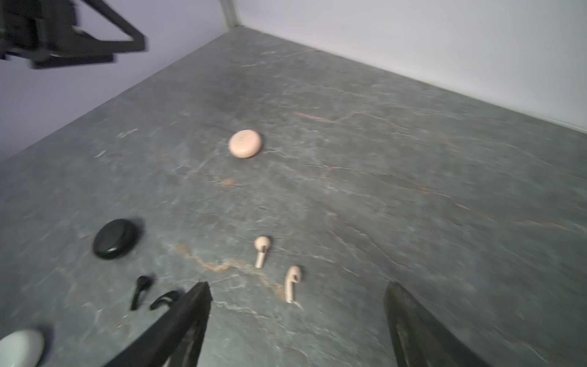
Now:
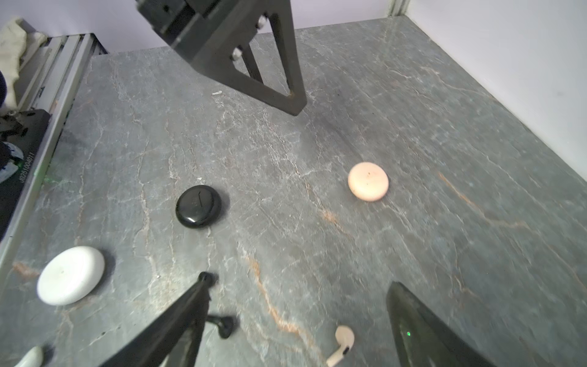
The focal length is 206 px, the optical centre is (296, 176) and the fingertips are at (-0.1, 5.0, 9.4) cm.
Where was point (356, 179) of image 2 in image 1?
[233, 146]
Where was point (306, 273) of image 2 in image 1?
[224, 227]
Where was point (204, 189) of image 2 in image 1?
[114, 223]
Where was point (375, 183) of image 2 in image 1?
[248, 140]
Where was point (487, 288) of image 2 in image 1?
[344, 158]
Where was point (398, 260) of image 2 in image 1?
[284, 178]
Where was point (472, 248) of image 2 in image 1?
[328, 143]
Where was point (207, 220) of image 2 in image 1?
[127, 243]
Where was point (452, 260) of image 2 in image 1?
[318, 157]
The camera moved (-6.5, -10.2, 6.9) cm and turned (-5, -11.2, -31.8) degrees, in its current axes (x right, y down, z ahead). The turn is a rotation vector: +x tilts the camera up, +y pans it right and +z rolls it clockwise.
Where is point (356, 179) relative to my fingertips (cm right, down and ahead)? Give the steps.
Same point in image 1: (233, 146)
Lens distortion: small
With the camera's turn undone = (233, 146) rotated by (5, 11.2, 31.8) degrees = (302, 112)
Parallax in y = 112 - 179 = -67 px
Pixels from centre = 112 - 176 = -64 px
Depth = (focal length * move down - pixels from centre * move ahead) / parallax = (206 * (-10.2) - (-64) * 6.9) / (-67) = (-2101.2 - (-441.6)) / (-67) = -1659.6 / (-67) = 24.8 cm
Right of the camera = (x - centre x) * depth / focal length = (356 - 296) * 24.8 / 206 = 7.2 cm
Down from the camera = (y - centre y) * depth / focal length = (179 - 176) * 24.8 / 206 = 0.4 cm
From the fingertips = (right, down, depth) - fingertips = (7.2, 0.4, 24.8) - (-0.1, 5.0, 9.4) = (7.3, -4.6, 15.4) cm
Between the fingers? no
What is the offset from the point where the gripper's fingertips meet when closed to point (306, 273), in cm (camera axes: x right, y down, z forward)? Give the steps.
Same point in image 1: (224, 227)
Lens distortion: small
With the camera's turn undone = (224, 227) rotated by (5, 11.2, 31.8) degrees = (255, 175)
Parallax in y = 175 - 273 = -98 px
Pixels from centre = 175 - 176 = -1 px
Depth = (focal length * move down - pixels from centre * move ahead) / parallax = (206 * (-10.2) - (-1) * 6.9) / (-98) = (-2101.2 - (-6.9)) / (-98) = -2094.3 / (-98) = 21.4 cm
Right of the camera: about 1.0 cm
Down from the camera: about 9.4 cm
From the fingertips = (right, down, depth) - fingertips = (1.0, 9.4, 21.4) - (-0.1, 5.0, 9.4) = (1.1, 4.4, 12.0) cm
Between the fingers? no
